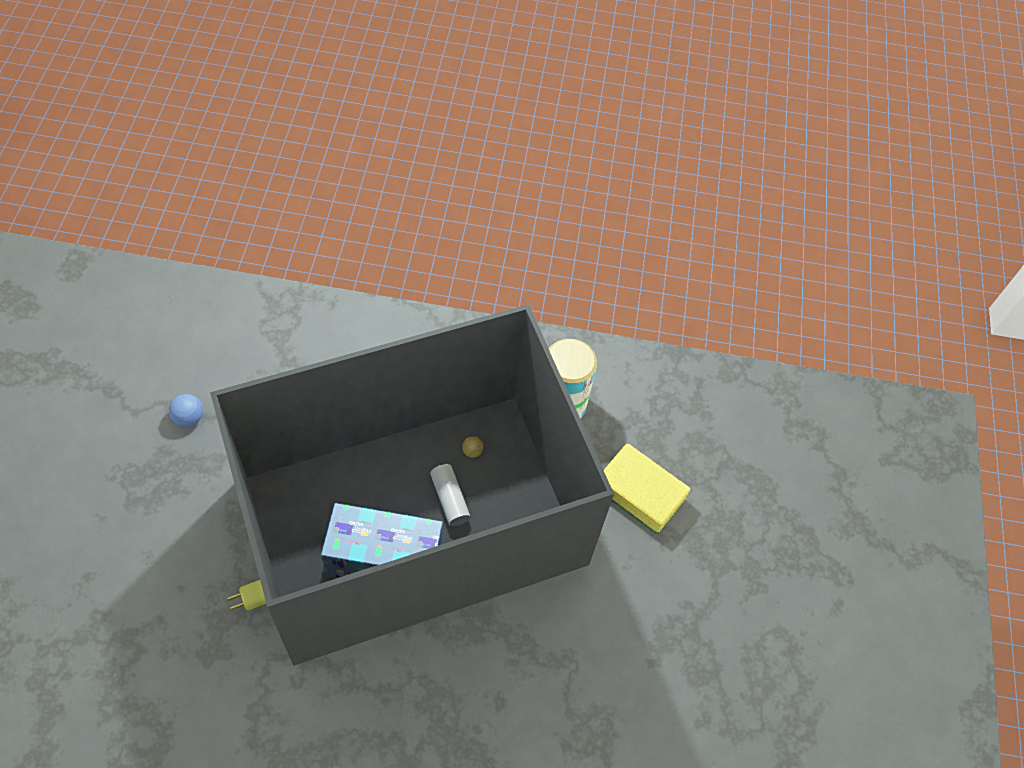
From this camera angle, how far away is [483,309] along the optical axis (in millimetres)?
2423

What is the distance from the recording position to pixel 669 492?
1349 mm

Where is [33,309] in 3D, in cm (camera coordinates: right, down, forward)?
(-66.6, -10.4, 146.9)

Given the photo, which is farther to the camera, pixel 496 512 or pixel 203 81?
pixel 203 81

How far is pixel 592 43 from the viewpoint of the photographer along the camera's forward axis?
2881 millimetres

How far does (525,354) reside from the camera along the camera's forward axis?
1.316 metres

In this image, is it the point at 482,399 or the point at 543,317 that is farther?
the point at 543,317

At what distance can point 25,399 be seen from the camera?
4.589 feet

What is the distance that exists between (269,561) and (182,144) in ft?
5.376

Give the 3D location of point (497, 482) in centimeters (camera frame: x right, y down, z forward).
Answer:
(-1.9, 12.8, 137.7)

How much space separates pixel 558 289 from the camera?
8.084 ft

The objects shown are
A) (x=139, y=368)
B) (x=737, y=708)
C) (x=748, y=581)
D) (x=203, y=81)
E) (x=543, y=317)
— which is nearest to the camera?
(x=737, y=708)

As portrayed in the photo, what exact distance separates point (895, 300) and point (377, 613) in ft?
5.743

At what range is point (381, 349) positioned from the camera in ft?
3.982

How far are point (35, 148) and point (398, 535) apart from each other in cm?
184.2

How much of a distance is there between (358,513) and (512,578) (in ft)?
0.657

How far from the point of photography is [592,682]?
1257mm

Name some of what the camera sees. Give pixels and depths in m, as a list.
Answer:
- ball (472, 446): 1.371 m
- plug (250, 596): 1.264 m
